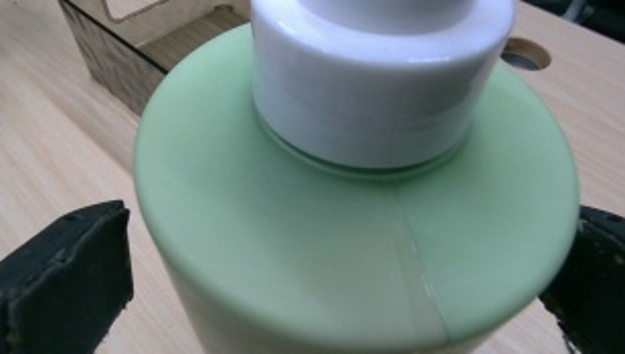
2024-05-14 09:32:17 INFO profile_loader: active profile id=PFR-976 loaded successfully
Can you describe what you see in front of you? A pale green, rounded object with a glossy white top fills most of the view, seen from above at close range. Dark gripper fingers show at the left and right edges. Behind it is a light wood-grain surface with part of a wooden box-like object and a round hole in the surface.
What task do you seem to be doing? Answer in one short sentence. I seem to be grasping or about to grasp a green bottle-like object with a white top.
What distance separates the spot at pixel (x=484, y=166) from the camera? about 6.9 cm
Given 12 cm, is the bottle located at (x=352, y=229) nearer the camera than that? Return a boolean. true
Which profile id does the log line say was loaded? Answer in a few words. PFR-976
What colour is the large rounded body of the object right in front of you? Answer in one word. Green
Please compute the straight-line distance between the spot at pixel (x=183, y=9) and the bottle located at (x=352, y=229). about 38.8 cm
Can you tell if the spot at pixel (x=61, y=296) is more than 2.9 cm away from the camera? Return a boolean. true
